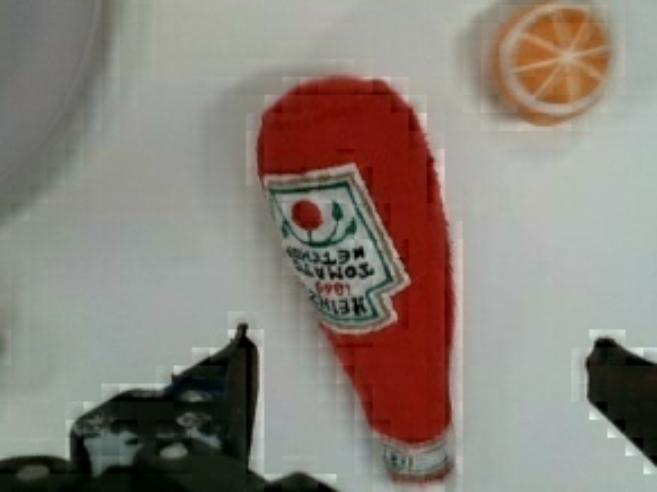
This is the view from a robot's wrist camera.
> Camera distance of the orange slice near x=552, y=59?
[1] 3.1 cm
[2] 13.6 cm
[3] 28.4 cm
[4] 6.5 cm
3
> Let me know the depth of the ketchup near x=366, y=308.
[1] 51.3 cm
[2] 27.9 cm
2
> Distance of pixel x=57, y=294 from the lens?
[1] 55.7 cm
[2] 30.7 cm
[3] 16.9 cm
2
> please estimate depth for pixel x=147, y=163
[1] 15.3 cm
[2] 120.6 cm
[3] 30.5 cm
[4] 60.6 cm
3
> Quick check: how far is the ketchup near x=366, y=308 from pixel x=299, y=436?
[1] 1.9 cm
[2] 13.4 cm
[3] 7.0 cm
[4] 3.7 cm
3
